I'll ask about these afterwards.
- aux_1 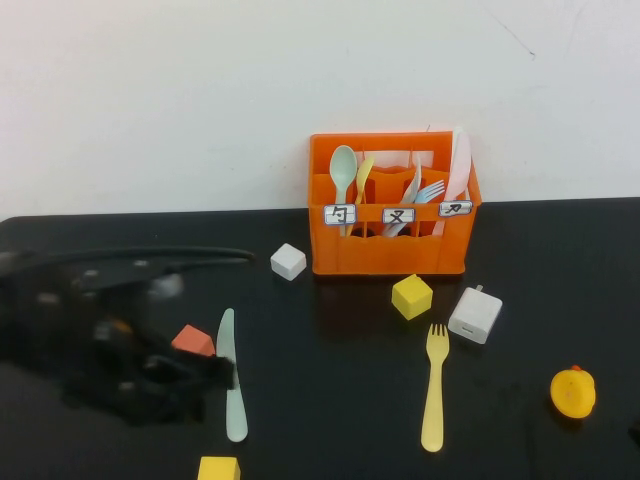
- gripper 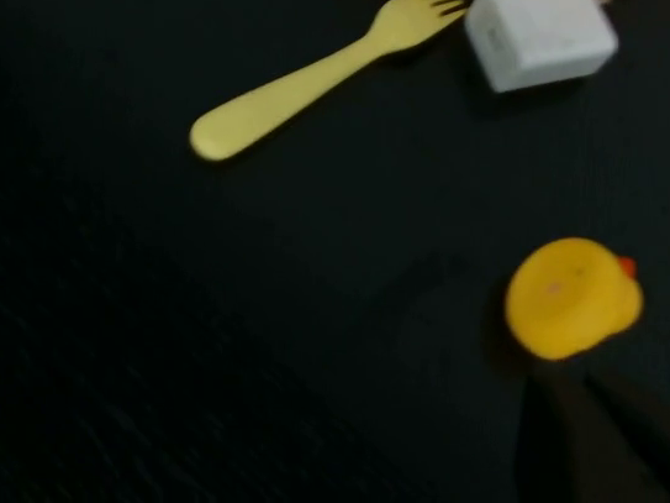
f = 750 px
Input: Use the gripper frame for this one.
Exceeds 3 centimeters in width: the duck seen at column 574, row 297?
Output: yes
